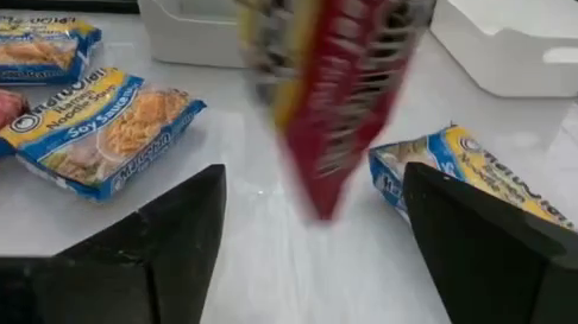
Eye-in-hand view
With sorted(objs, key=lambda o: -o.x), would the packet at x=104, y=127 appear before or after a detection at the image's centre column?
after
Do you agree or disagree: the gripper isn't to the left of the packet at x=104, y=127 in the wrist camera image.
agree
